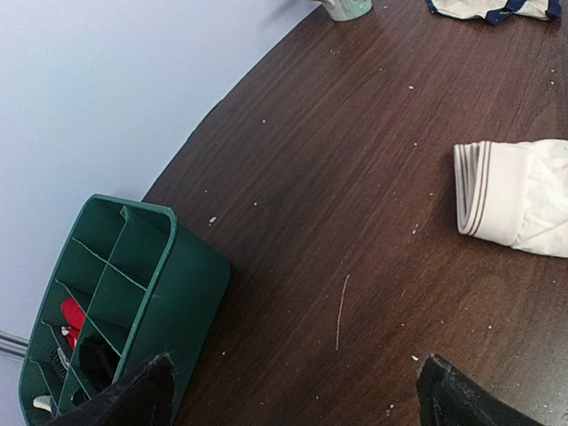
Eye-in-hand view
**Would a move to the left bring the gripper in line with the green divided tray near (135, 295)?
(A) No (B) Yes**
B

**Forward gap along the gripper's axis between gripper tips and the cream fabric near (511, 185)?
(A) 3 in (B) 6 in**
A

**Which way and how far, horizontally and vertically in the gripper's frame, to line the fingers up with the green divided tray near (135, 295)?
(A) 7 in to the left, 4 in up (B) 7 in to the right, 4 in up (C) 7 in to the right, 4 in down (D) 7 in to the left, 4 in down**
D

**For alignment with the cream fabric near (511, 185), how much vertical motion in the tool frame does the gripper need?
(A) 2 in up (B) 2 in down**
A

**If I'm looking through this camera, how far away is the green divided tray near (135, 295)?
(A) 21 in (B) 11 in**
B

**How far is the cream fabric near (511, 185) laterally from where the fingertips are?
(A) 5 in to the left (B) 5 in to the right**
B

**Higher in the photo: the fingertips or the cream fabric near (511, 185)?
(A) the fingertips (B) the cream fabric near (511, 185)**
B

